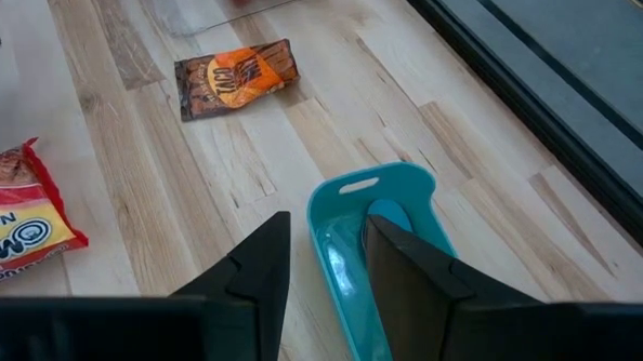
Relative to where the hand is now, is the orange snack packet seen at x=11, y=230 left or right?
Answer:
Left.
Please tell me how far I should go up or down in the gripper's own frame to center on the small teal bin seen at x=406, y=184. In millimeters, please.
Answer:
Down: 56mm.
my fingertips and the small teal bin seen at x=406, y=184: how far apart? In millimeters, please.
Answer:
Approx. 188mm.
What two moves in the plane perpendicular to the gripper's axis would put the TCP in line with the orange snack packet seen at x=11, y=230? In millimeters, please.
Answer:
Left: 207mm, down: 69mm.
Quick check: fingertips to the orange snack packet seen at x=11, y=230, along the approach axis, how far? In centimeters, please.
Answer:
Approx. 11.2cm.
